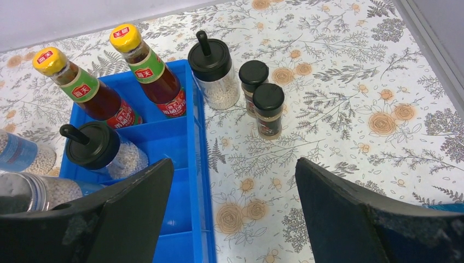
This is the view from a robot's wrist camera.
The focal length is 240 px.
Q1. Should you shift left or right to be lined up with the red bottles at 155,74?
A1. left

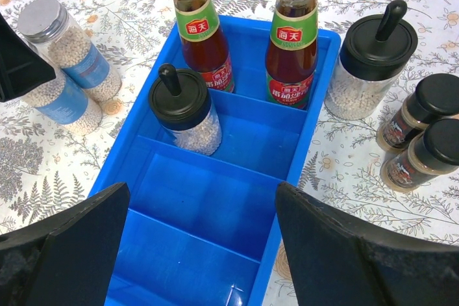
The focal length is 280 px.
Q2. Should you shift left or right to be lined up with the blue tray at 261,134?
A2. right

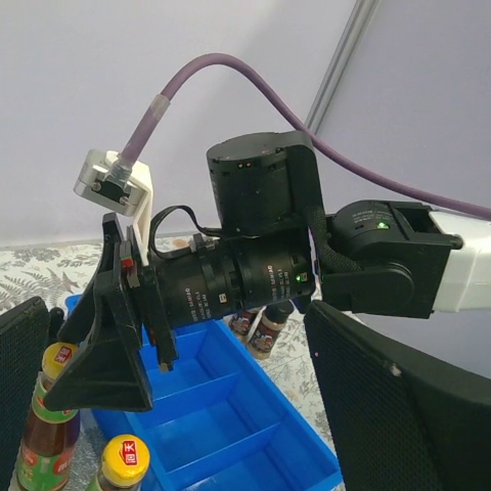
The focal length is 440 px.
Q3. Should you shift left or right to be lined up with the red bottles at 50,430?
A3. left

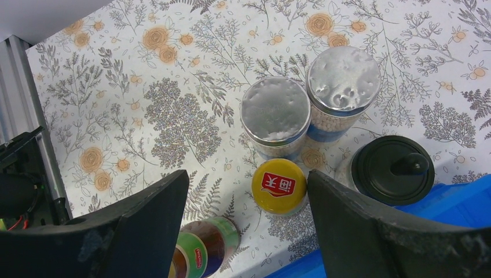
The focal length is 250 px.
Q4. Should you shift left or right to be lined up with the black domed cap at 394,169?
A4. right

